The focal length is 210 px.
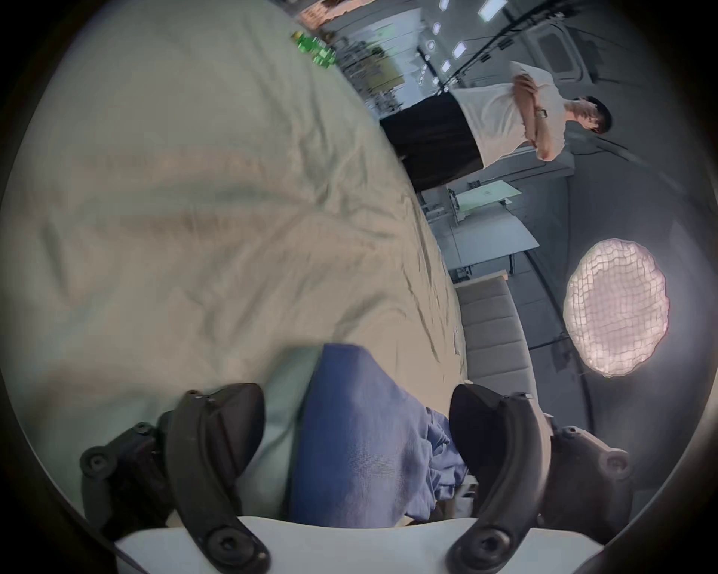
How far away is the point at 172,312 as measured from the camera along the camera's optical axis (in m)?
0.068

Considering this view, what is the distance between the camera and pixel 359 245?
24.4cm

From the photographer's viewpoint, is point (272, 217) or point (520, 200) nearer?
point (272, 217)

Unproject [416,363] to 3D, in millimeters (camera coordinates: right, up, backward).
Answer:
(93, -122, -325)

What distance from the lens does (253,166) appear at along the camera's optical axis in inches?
4.99

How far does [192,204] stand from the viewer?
8.4 cm

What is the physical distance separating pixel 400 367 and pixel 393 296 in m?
0.098

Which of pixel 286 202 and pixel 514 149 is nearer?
pixel 286 202

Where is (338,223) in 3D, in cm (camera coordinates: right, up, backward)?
(-2.1, 6.7, -21.3)

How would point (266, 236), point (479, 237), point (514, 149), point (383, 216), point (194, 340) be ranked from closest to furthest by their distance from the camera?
1. point (194, 340)
2. point (266, 236)
3. point (383, 216)
4. point (514, 149)
5. point (479, 237)

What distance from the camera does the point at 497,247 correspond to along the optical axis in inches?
105.84

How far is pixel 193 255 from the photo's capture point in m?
0.083

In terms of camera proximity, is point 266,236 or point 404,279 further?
point 404,279

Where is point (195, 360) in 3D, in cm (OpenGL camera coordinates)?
(-7.1, -3.1, -7.1)

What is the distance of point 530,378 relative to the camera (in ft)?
2.400

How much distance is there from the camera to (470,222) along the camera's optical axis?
11.751 ft

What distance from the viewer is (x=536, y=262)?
20.846 feet

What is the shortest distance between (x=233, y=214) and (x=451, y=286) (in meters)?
1.222

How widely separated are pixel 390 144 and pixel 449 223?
3.609 m

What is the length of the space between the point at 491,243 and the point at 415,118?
279.7 centimetres

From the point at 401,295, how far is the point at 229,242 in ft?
0.893

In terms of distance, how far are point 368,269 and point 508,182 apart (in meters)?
6.787

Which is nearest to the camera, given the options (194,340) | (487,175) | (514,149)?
(194,340)
